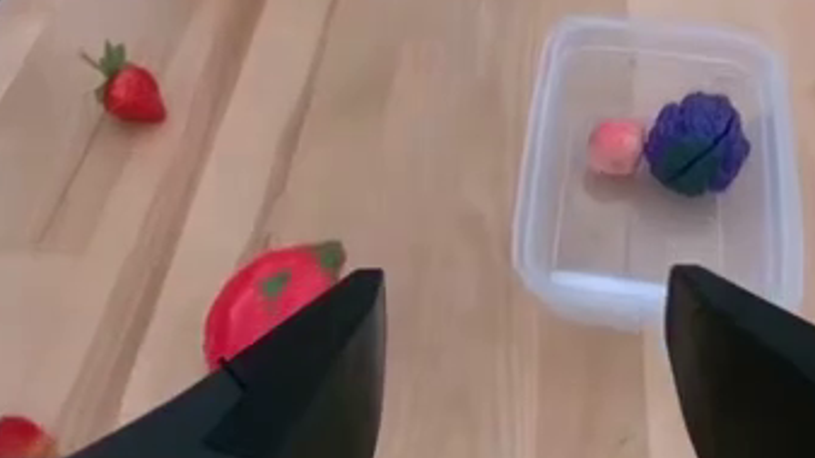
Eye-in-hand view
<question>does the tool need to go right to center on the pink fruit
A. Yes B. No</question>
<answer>A.</answer>
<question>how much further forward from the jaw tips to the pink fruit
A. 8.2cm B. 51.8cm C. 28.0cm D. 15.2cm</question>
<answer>C.</answer>
